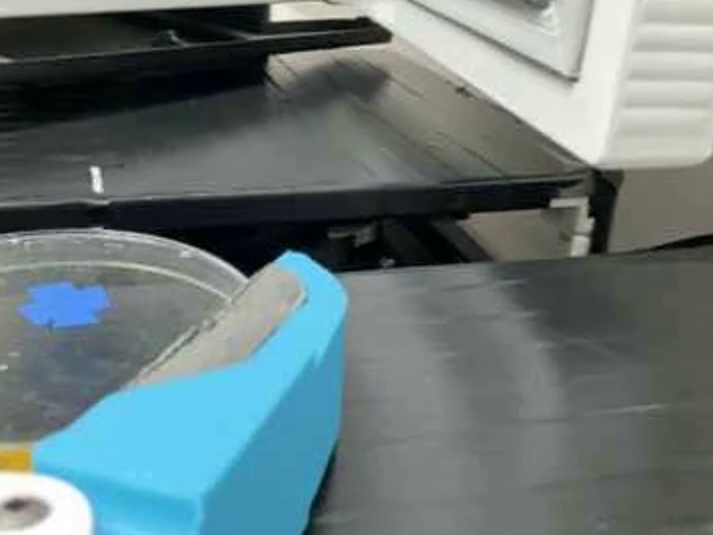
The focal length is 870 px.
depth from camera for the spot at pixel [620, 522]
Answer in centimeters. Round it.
Approximately 16 centimeters.
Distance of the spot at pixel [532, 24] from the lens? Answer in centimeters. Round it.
Approximately 27 centimeters.
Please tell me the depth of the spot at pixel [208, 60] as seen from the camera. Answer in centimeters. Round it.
Approximately 42 centimeters.
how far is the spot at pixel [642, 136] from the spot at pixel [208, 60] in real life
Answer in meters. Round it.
Approximately 0.25 meters.
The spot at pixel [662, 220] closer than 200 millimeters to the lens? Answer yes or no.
No.
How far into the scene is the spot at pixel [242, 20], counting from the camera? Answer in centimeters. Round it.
Approximately 51 centimeters.
